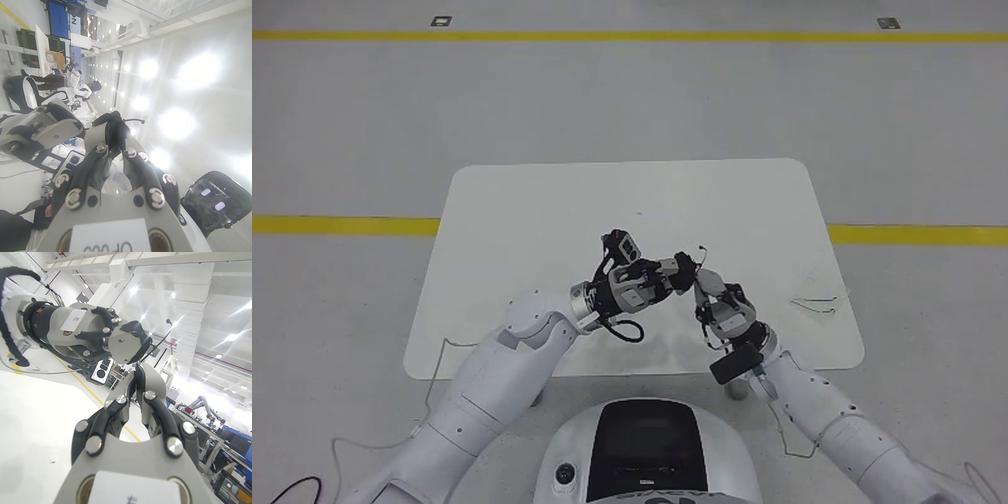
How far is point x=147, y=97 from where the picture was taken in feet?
17 ft
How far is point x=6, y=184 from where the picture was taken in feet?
5 ft
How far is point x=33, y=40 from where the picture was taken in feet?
7 ft
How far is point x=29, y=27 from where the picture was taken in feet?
8 ft
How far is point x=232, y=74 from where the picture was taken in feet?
11 ft
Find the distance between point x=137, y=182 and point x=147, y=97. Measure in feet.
18 ft
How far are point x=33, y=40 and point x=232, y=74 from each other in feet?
17 ft
